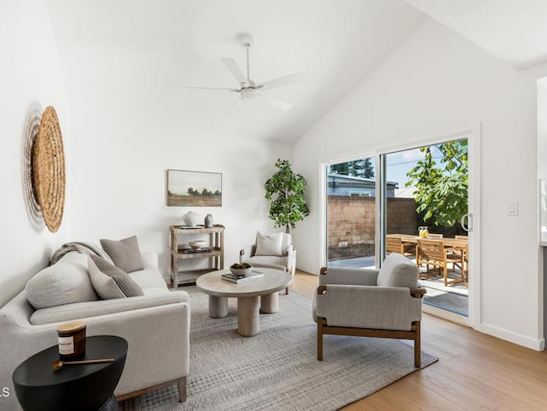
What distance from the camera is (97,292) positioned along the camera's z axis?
6.35 feet

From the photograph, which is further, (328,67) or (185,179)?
(185,179)

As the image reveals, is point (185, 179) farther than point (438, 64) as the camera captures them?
Yes

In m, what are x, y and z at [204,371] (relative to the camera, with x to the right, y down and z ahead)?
(-0.51, 1.21, 2.18)

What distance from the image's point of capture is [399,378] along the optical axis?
2069 mm

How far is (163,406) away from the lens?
5.90 feet

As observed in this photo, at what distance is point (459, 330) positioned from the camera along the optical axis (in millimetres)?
2865

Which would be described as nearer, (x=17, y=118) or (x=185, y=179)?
(x=17, y=118)

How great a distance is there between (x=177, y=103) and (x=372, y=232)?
3.32 metres

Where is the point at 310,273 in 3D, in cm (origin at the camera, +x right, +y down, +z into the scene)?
(67, 122, 528)

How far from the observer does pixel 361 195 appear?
4.51 metres

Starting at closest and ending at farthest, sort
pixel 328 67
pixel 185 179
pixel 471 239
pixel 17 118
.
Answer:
pixel 17 118 → pixel 471 239 → pixel 328 67 → pixel 185 179

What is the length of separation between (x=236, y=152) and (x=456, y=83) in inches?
133

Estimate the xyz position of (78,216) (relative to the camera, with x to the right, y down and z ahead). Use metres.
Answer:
(-2.67, 0.14, 4.07)

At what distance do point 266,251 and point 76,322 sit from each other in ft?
10.7

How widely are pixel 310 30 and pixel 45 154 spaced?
9.39 ft

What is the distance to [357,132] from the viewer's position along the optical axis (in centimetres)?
425

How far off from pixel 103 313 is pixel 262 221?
12.8 feet

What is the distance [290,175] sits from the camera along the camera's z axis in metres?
5.20

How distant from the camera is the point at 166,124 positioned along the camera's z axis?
180 inches

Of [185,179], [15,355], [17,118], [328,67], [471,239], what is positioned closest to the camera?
[15,355]

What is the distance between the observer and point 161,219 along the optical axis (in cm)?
464

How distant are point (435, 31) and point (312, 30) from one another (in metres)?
1.33
